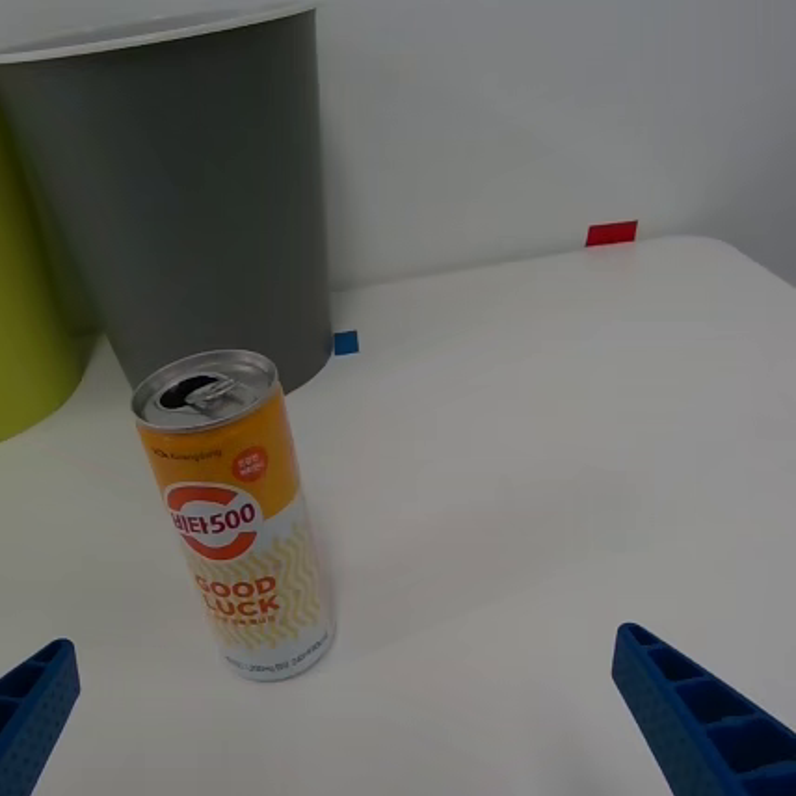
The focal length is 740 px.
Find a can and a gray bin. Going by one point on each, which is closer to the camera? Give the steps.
Can: pixel (238, 519), depth: about 25.6 cm
Gray bin: pixel (183, 190), depth: about 40.7 cm
Comparison: 25.6 < 40.7
Answer: can
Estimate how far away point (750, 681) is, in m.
0.277
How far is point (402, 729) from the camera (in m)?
0.282
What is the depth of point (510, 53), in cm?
54.9
